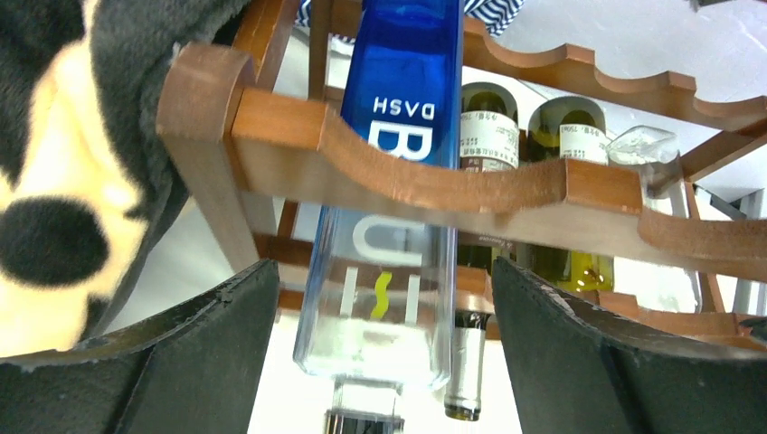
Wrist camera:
Operator: If someone blew on the wine rack @ <262, 145> from the side facing the middle of the photo, which way would it drift in the image, left or right?
Robot: Left
Operator: Would shoving the wine rack @ <262, 145> rightward bring it closer to the middle of the picture?
Robot: Yes
